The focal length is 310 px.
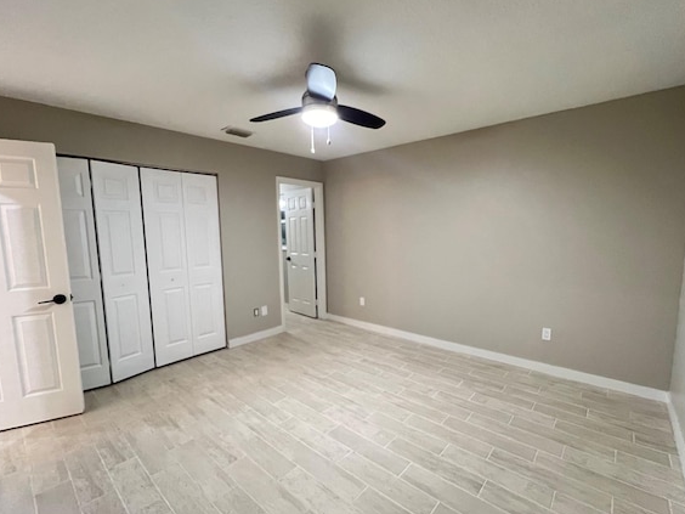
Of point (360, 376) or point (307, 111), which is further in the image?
point (360, 376)

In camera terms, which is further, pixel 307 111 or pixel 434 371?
pixel 434 371

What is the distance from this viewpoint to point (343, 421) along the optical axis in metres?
2.32

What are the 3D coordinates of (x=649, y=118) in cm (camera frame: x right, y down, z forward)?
(242, -108, 239)

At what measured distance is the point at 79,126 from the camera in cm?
283

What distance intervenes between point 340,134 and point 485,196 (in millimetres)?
1700

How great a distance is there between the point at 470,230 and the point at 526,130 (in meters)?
1.08

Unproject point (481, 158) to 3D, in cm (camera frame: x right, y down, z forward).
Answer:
(148, -103, 327)

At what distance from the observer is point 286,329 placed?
4.52 m

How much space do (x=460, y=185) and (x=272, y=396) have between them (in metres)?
2.89

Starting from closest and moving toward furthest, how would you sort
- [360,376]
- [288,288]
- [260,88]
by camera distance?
[260,88] → [360,376] → [288,288]

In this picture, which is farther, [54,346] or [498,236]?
[498,236]

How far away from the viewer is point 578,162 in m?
2.72

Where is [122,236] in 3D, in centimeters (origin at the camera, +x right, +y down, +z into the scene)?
(-211, -19, 307)

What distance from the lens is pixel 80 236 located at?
2.84 meters

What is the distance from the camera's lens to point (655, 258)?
7.93ft

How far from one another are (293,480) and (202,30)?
99.6 inches

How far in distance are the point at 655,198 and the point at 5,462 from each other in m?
4.94

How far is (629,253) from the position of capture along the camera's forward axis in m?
2.52

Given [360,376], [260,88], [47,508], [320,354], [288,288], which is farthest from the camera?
[288,288]

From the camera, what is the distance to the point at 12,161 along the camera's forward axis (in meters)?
2.28

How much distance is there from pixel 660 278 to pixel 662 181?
769 millimetres

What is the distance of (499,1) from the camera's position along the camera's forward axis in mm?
1464
